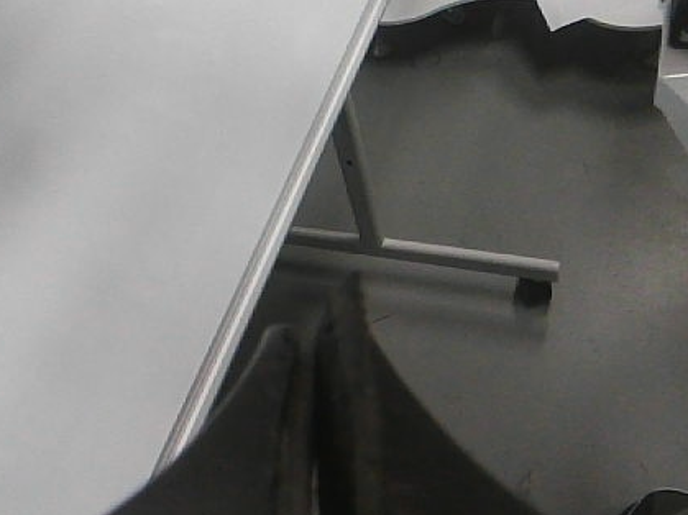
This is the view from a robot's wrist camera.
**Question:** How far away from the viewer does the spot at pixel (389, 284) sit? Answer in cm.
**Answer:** About 148.7 cm from the camera.

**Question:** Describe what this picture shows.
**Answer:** A tilted, mostly grey view shows a large pale panel with a metal edge, a metal stand with a dark foot on a grey floor, and a blurry dark shape in the foreground.

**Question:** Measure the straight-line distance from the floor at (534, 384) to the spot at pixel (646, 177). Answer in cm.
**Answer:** That's roughly 49.7 cm.

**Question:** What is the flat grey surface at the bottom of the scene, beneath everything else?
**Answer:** The floor

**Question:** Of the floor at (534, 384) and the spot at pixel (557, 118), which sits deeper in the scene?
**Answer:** The spot at pixel (557, 118) is further away.

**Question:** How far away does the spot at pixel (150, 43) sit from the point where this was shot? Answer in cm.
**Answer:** About 48.5 cm.

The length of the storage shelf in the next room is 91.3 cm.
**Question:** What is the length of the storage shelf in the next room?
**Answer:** The storage shelf in the next room is 91.3 cm long.

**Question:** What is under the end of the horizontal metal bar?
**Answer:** A small dark foot or caster

